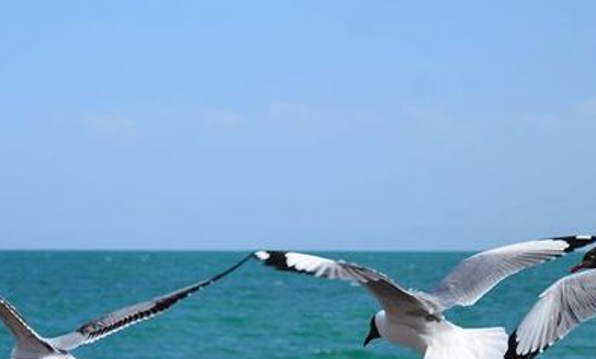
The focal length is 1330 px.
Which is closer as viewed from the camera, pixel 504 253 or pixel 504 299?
pixel 504 253

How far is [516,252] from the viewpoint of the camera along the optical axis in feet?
25.9

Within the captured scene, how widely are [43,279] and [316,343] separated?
4725cm

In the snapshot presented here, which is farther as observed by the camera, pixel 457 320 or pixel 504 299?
pixel 504 299

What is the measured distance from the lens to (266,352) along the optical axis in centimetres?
2925

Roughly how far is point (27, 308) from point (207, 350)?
68.3 ft

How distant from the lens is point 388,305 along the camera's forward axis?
7289 mm

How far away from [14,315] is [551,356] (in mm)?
24184

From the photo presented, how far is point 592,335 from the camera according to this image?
3591 cm

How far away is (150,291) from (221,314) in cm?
1895

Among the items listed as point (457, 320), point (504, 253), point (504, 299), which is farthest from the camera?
point (504, 299)

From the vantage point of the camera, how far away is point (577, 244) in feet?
26.5

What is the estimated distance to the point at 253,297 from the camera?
182ft

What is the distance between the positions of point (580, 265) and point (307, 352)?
21.5 m

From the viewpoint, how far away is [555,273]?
256ft

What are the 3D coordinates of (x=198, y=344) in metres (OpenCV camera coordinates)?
(-2.33, 3.88, 31.11)

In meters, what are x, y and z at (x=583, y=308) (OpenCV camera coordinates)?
(1.57, 0.71, 7.35)

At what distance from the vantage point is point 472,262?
8.06 metres

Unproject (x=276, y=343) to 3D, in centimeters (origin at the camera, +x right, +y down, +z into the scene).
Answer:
(-52, 389, 3152)

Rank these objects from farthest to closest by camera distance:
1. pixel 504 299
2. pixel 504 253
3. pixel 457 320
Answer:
pixel 504 299, pixel 457 320, pixel 504 253

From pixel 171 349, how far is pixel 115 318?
75.5 ft

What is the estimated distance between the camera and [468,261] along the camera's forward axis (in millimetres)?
8004
